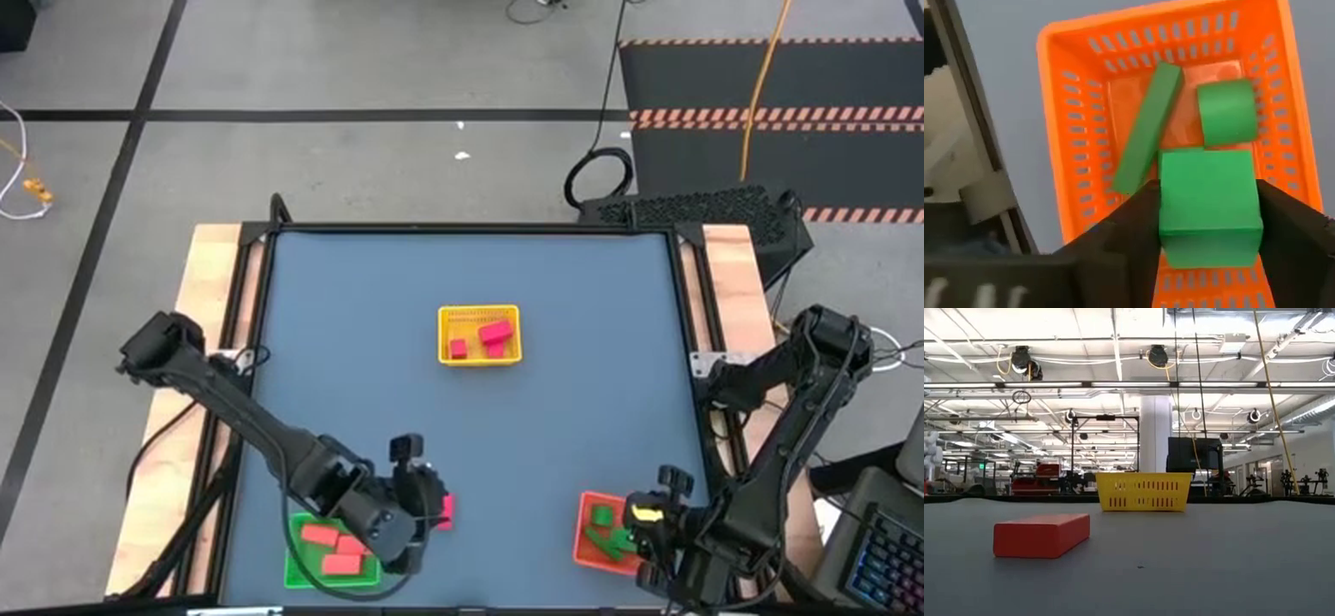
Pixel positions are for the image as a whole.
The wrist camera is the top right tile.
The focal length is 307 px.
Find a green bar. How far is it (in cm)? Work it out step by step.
Location: (1146, 129)
Edges: (1124, 193), (1171, 63)
Apparent span = √((1171 − 1124)² + (193 − 63)²) = 138 px
Real span ≈ 7.6 cm
Distance = focal length × real span ÷ apparent span = 307 × 7.6 ÷ 138 = 16.9 cm
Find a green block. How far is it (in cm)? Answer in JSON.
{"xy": [1209, 203], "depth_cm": 8.8}
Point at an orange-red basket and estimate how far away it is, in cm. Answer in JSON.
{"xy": [1069, 52], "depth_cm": 15.2}
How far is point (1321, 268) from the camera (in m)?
0.061
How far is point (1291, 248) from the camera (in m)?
0.073
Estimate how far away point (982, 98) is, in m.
0.203
